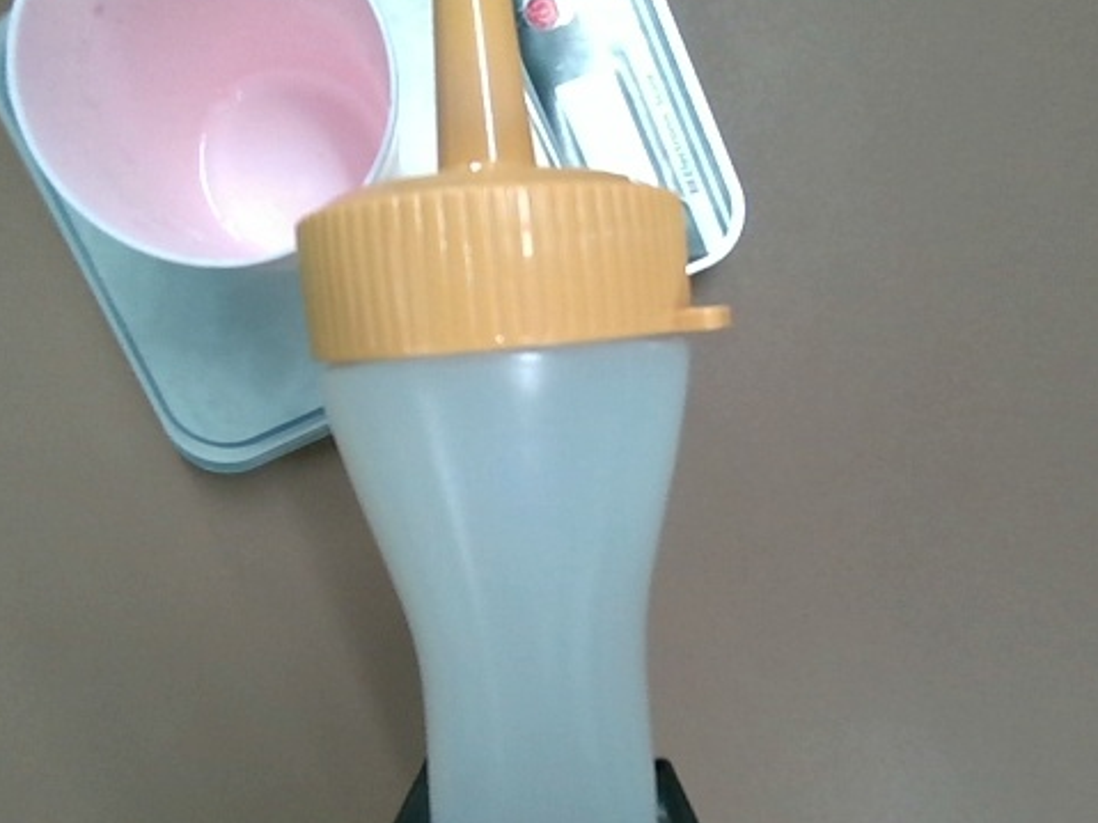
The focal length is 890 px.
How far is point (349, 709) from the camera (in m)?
0.321
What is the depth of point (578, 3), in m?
0.282
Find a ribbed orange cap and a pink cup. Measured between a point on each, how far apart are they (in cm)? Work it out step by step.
Ribbed orange cap: at (498, 251), depth ≈ 8.8 cm
Pink cup: at (202, 72), depth ≈ 22.9 cm
Gap across the image ≈ 12.8 cm
Depth gap = 22.9 - 8.8 = 14.1 cm
Distance = sqrt(gap across the image^2 + depth gap^2) = sqrt(12.8^2 + 14.1^2) = 19.0 cm
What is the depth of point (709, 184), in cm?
29.4
